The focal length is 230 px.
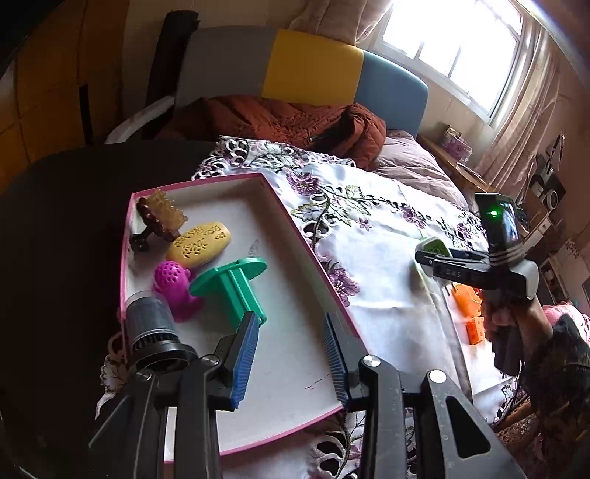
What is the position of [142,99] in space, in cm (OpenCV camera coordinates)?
(-86.2, -92.4, 86.5)

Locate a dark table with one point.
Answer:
(63, 228)

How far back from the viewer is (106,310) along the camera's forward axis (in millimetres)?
172

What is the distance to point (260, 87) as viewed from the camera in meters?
0.718

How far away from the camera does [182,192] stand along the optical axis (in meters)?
0.272

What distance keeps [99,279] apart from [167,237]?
101 millimetres

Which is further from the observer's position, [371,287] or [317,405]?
[371,287]

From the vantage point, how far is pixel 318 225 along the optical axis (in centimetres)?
31.4

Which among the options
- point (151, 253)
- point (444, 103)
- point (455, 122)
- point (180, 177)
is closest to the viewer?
point (151, 253)

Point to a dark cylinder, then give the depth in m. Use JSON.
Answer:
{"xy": [151, 325], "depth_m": 0.138}

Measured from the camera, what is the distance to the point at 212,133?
0.583m

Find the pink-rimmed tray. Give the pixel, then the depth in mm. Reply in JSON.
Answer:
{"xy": [295, 236], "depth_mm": 255}

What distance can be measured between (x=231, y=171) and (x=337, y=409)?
1.188 feet

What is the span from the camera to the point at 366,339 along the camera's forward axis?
0.712 ft

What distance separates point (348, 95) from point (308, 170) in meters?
0.651

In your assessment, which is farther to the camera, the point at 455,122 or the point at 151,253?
the point at 455,122

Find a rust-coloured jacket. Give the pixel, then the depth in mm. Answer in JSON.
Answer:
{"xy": [279, 117], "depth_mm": 661}

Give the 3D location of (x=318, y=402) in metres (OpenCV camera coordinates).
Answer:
(0.024, 0.126, 0.167)

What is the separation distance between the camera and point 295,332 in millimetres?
206

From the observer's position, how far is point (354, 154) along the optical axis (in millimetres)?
634

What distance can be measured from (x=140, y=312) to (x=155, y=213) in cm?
10.3
